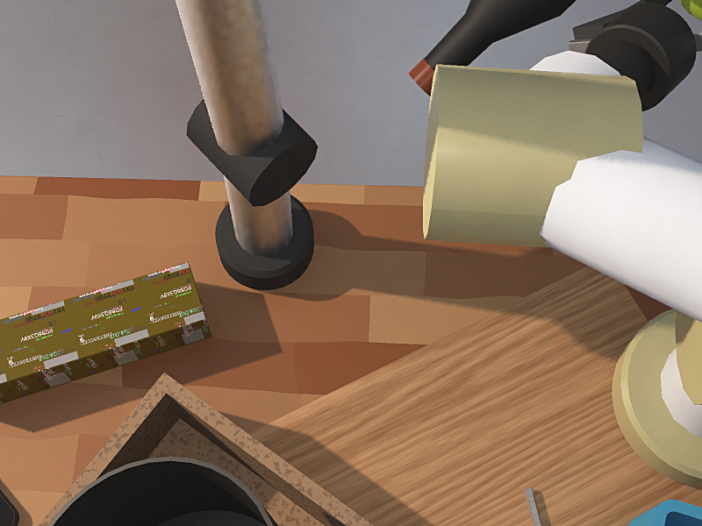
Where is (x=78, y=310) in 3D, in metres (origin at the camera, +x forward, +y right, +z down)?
(0.791, -0.203, 0.036)

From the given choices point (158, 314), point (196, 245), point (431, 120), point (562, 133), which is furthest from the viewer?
point (196, 245)

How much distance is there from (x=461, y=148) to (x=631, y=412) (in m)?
0.30

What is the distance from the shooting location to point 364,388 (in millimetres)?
816

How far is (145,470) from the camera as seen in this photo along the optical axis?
697 millimetres

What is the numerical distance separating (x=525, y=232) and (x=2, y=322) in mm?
405

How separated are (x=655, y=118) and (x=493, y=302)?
86.7 cm

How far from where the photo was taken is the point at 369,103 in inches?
63.06

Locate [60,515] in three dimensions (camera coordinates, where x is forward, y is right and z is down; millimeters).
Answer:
(683, -186, 162)

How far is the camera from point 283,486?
0.74 m

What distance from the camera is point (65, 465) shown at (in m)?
0.79

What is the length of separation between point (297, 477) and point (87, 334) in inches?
7.70

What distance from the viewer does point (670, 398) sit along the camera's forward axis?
76.7cm

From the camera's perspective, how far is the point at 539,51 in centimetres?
164.2

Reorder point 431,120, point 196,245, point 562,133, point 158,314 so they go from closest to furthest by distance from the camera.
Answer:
point 562,133 < point 431,120 < point 158,314 < point 196,245

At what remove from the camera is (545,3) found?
80.4cm

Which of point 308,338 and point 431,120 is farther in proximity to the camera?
point 308,338

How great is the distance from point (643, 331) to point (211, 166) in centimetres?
88.7

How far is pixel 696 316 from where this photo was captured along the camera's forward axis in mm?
582

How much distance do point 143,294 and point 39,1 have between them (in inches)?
40.08

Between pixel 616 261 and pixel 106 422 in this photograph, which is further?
pixel 106 422

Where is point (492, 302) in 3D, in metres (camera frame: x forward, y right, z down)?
(0.846, 0.113, 0.032)
